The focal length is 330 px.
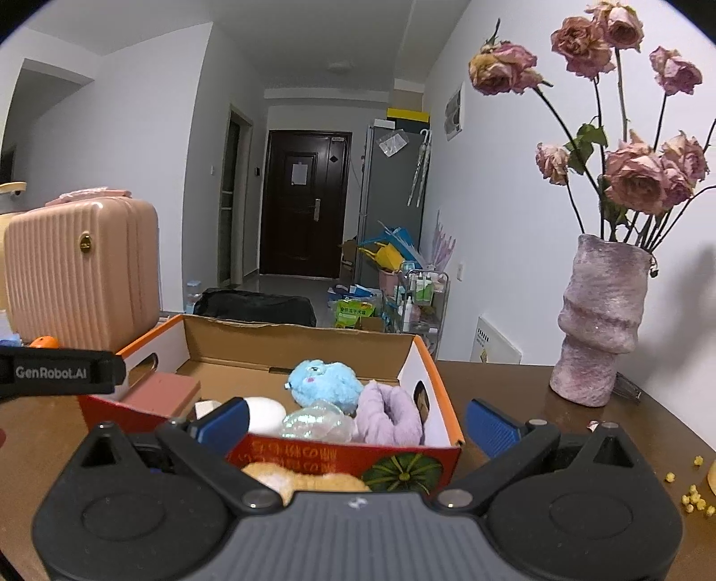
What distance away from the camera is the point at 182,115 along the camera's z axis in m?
2.04

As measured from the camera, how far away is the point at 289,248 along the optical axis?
4.61 m

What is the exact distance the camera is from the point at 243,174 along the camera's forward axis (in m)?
3.60

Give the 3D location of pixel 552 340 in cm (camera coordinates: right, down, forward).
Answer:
(55.8, 5.2, 84.3)

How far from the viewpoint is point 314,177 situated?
428.7 centimetres

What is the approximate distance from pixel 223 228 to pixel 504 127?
3.15 m

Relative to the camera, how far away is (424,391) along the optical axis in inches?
13.37

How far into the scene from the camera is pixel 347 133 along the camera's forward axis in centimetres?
407.2

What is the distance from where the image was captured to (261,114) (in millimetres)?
3745

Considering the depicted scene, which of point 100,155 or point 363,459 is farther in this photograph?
point 100,155

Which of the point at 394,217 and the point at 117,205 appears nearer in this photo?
the point at 117,205

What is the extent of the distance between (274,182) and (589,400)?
467.3cm

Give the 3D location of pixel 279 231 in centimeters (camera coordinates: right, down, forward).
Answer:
(-113.4, -130.0, 452.7)

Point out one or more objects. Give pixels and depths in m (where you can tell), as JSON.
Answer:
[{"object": "white ball", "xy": [264, 409], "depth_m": 0.295}, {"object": "purple vase", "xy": [600, 322], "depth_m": 0.360}, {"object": "blue plush toy", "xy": [325, 385], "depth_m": 0.349}, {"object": "open cardboard box", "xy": [432, 380], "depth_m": 0.317}, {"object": "shiny clear ball", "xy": [313, 423]}]

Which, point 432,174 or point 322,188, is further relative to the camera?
point 322,188

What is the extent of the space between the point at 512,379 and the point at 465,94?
1912 millimetres

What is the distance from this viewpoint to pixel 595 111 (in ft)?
1.86

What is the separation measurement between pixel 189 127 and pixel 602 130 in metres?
2.81
